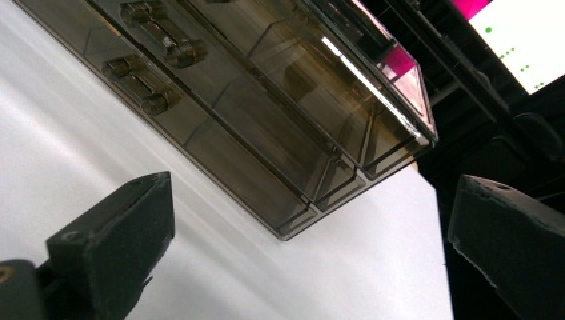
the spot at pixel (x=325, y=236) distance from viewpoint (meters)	0.201
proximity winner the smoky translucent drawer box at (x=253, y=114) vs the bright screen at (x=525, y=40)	smoky translucent drawer box
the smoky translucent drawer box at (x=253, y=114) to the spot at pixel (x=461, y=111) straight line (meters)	1.579
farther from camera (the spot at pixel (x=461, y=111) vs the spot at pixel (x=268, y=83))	spot at pixel (x=461, y=111)
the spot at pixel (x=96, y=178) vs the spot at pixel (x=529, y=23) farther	spot at pixel (x=529, y=23)
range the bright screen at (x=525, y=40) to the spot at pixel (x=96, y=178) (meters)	1.737
